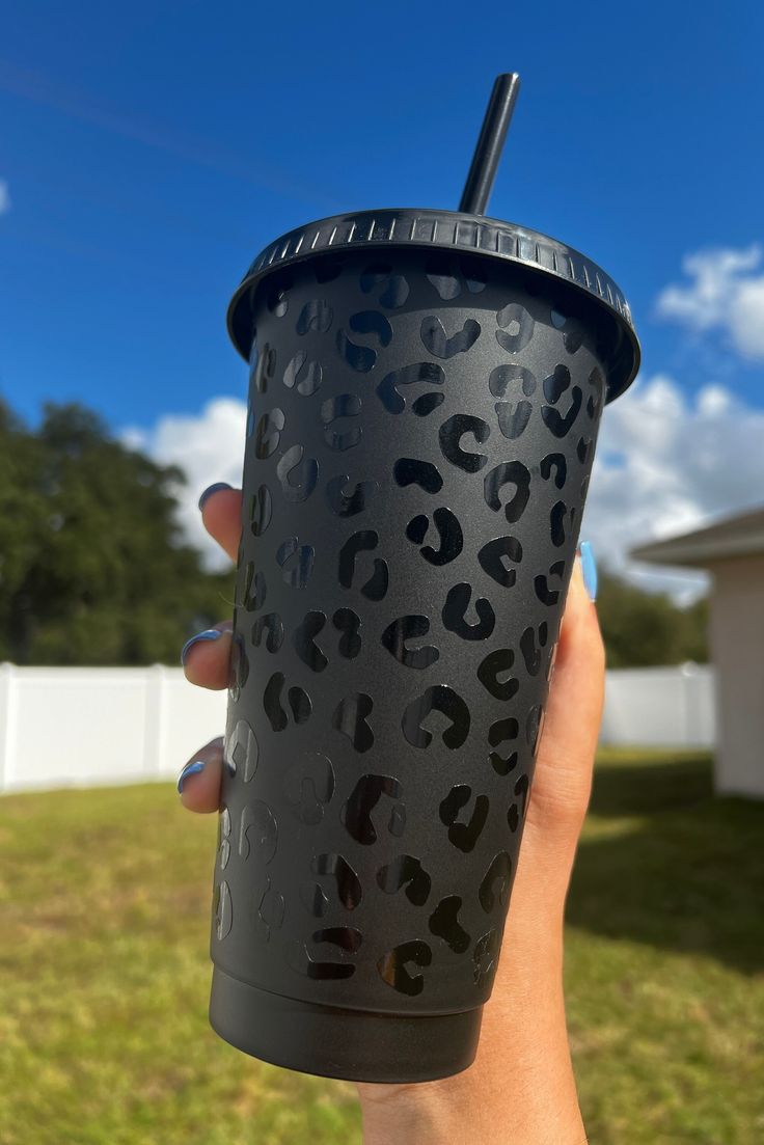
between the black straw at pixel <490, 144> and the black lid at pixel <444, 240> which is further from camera black straw
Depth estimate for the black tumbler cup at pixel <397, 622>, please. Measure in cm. 28.8
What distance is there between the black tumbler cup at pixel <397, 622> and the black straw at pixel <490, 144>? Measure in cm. 13.5
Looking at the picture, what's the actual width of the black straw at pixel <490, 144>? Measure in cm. 0.7
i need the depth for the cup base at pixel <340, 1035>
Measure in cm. 28.6
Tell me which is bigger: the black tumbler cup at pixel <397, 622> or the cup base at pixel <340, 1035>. black tumbler cup
